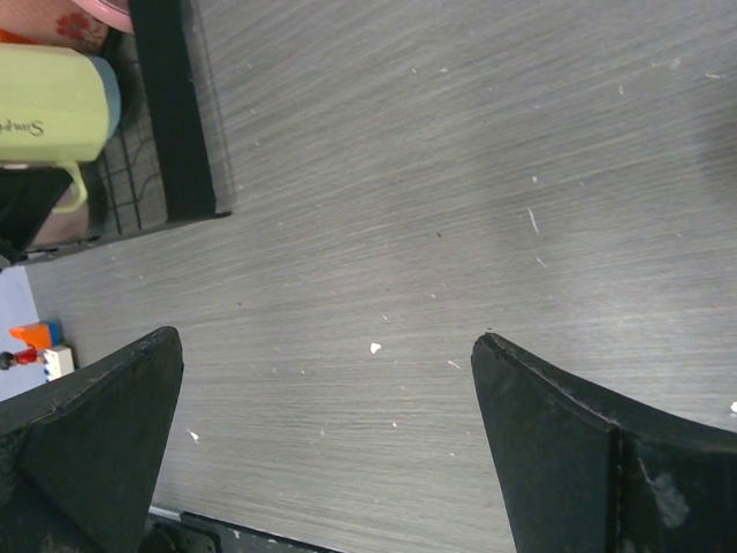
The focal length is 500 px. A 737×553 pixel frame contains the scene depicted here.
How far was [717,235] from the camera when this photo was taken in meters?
0.265

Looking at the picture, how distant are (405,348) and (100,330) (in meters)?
0.440

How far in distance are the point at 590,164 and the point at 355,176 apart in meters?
0.160

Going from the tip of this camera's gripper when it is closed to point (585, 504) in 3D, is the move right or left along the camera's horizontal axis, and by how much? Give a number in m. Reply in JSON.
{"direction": "right", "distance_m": 0.049}

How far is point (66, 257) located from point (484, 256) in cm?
55.9

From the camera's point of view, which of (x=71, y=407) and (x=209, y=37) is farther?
(x=209, y=37)

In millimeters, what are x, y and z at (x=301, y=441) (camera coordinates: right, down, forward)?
(-63, 152, 454)

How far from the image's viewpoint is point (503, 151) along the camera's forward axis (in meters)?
0.314

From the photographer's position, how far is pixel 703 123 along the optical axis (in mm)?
260

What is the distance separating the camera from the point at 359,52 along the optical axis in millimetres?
354

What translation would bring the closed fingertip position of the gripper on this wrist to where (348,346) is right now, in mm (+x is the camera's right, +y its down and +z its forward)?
(-4, 37, 257)

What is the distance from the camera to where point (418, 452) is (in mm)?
387

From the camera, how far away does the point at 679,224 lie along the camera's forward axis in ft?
0.894

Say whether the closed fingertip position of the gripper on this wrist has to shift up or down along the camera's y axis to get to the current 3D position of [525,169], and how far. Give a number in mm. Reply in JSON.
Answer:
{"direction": "up", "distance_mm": 84}

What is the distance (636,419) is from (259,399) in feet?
1.404

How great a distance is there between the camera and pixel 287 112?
39.7cm

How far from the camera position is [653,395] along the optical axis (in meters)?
0.294

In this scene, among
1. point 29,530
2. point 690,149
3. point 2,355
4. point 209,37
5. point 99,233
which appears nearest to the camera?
point 29,530

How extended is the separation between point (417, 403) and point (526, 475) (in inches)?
10.82

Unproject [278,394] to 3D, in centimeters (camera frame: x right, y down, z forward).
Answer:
(-8.5, 11.0, 45.9)

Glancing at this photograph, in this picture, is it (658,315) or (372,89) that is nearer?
(658,315)

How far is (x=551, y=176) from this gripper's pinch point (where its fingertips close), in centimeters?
21.0

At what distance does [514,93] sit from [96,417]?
0.947ft

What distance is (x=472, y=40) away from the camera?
1.023 ft

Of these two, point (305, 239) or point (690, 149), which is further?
point (305, 239)

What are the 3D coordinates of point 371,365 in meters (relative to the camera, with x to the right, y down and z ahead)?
(0.002, 0.071, 0.397)

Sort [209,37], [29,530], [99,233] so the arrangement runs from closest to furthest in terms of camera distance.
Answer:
[29,530]
[209,37]
[99,233]
